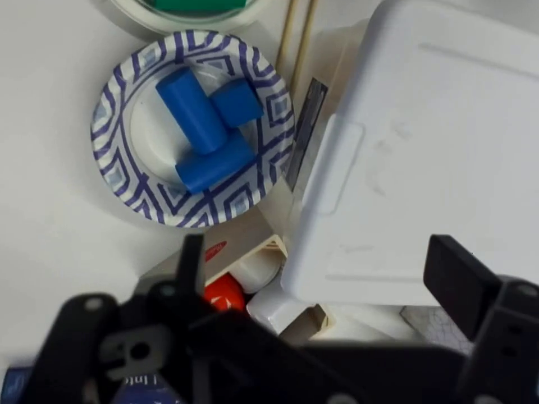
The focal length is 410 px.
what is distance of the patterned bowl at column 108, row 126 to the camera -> About 28.0 centimeters from the camera.
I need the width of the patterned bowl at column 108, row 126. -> Around 14.7 centimeters, I'd say.
